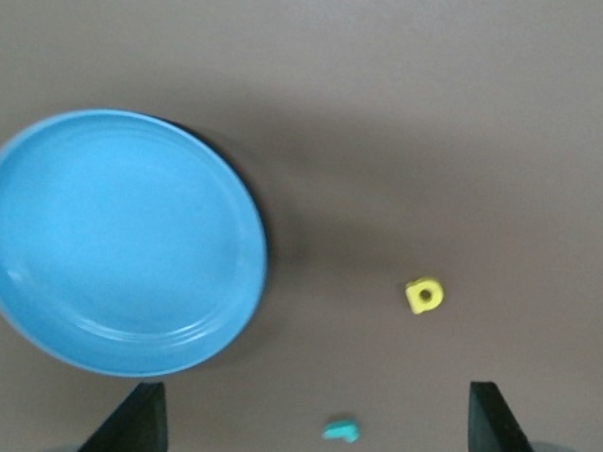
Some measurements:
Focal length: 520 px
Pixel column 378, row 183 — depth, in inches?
Pixel column 378, row 183 is at a depth of 14.7in.
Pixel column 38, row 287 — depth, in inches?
Pixel column 38, row 287 is at a depth of 16.0in.
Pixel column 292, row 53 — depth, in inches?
Pixel column 292, row 53 is at a depth of 13.6in.
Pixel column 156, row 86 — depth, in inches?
Pixel column 156, row 86 is at a depth of 14.2in.
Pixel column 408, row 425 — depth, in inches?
Pixel column 408, row 425 is at a depth of 17.3in.
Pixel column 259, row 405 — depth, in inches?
Pixel column 259, row 405 is at a depth of 17.4in.
